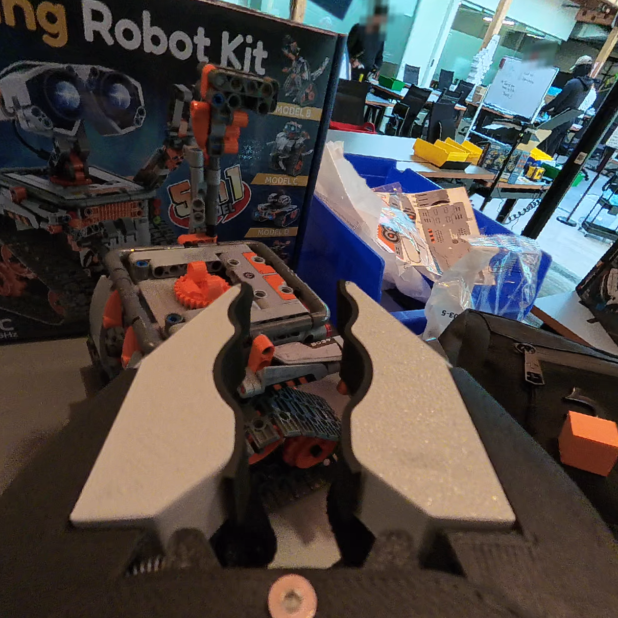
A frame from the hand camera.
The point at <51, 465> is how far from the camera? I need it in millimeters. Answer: Roughly 67 millimeters from the viewpoint.
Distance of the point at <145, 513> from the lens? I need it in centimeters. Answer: About 6.0 centimeters.
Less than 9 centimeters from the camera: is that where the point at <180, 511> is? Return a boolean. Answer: true
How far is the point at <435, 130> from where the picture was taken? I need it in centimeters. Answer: The point at <435, 130> sits about 344.8 centimeters away.
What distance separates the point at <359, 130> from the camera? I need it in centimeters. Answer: Approximately 315.9 centimeters.
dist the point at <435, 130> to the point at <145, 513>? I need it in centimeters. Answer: Around 386.7 centimeters.
